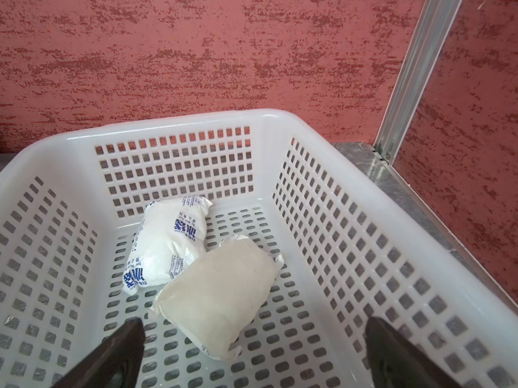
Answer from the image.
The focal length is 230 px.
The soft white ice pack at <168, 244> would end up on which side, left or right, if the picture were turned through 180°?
right

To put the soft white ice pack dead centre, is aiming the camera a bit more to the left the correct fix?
yes

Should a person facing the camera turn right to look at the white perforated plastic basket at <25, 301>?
yes

